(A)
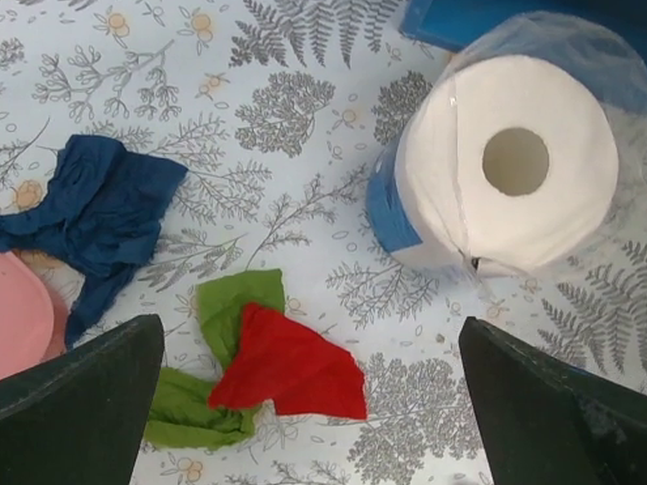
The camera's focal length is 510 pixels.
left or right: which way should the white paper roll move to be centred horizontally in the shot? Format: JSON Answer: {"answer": "left"}
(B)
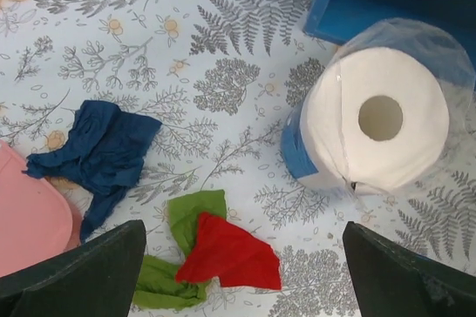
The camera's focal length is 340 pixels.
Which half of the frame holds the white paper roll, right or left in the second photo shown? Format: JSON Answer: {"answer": "right"}
